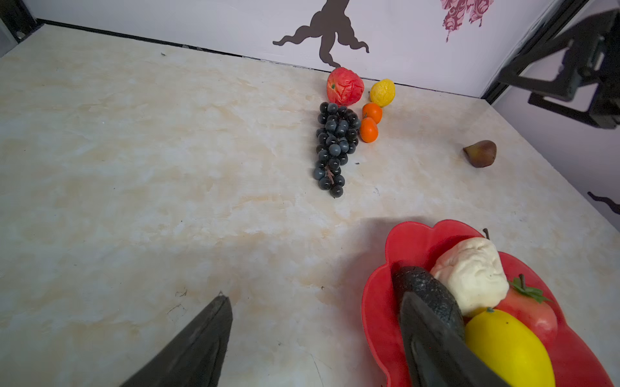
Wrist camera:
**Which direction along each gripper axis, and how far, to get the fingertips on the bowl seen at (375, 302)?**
Right: 6.2 cm / down: 10.4 cm / forward: 7.9 cm

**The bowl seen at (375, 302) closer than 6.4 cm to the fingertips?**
No

